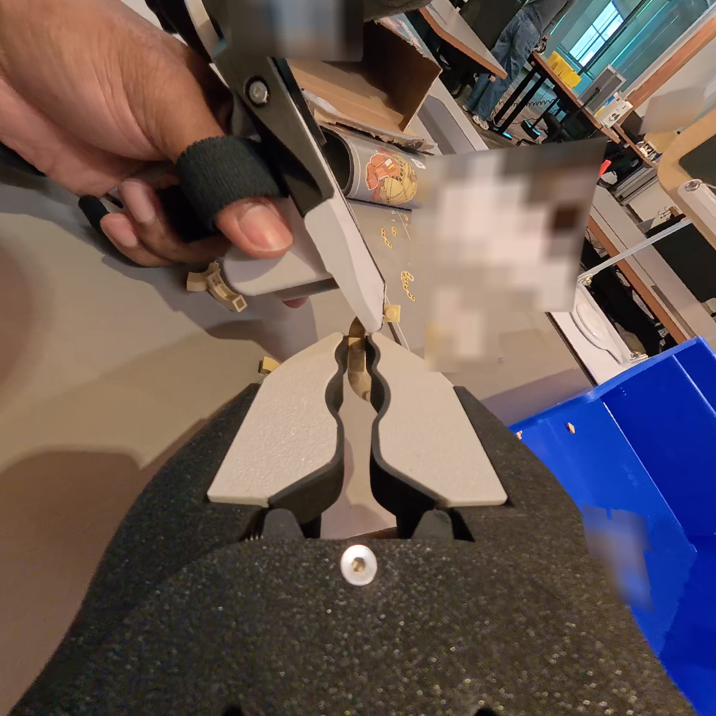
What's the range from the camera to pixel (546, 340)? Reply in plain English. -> Its depth is about 35.9 centimetres.
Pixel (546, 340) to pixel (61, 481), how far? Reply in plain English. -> About 42.5 centimetres, straight-line.
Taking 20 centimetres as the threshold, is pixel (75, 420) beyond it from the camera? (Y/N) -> N
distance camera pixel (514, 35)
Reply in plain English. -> It's 273.7 centimetres away.
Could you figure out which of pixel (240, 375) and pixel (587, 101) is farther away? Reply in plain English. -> My answer is pixel (587, 101).
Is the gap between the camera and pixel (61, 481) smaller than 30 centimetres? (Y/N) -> Y
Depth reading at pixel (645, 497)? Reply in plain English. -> Maybe 30.7 centimetres.
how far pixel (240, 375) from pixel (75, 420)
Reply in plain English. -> ~7.1 centimetres
